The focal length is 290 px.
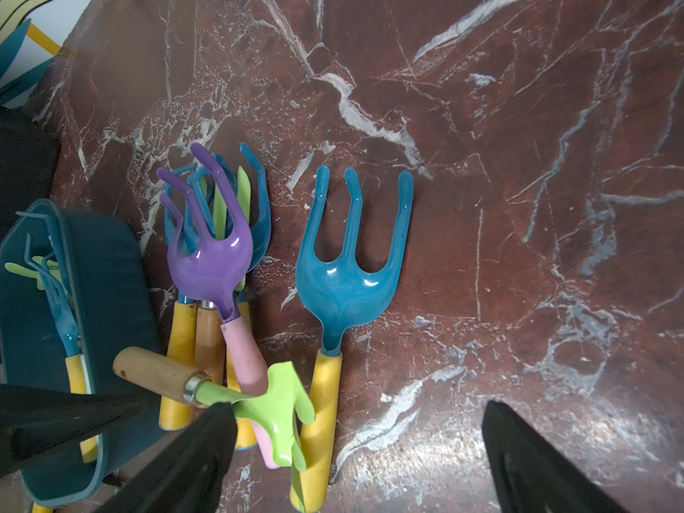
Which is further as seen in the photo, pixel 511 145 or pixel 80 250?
pixel 80 250

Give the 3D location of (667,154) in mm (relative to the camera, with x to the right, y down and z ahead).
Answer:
(155, -45, 128)

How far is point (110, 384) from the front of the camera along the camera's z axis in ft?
0.791

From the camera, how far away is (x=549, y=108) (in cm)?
15.0

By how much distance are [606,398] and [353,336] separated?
142 mm

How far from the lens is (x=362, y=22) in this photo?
0.201m

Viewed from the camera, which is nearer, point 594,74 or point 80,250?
point 594,74

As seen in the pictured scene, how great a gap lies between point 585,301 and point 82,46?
58.3 cm

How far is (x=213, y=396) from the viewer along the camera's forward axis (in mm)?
205

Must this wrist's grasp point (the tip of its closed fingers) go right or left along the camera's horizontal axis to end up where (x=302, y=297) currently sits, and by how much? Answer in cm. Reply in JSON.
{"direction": "left", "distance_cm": 3.2}

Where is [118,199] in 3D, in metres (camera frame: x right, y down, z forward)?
(-0.255, -0.062, 0.343)

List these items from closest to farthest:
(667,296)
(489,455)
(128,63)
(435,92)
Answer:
(489,455) < (667,296) < (435,92) < (128,63)

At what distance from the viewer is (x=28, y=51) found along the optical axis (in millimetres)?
401

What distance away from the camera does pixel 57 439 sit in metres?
0.186

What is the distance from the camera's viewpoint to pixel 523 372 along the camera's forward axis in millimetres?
156

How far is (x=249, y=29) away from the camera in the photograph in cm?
25.0

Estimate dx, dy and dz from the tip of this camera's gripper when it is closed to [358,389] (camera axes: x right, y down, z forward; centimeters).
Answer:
(0.6, 3.8, 10.8)

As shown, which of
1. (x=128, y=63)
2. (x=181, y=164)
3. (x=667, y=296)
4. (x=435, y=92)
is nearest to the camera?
(x=667, y=296)

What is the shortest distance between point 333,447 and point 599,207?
0.218m

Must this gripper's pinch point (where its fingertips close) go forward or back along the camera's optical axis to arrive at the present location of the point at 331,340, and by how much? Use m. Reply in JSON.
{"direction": "forward", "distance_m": 0.099}

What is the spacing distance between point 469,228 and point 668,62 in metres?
0.114

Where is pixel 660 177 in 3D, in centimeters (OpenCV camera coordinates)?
(15.3, -3.5, 12.9)

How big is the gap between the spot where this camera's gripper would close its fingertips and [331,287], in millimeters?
104

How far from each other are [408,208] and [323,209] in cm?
6.4

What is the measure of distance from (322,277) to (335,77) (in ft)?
0.449

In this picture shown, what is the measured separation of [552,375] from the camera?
150mm
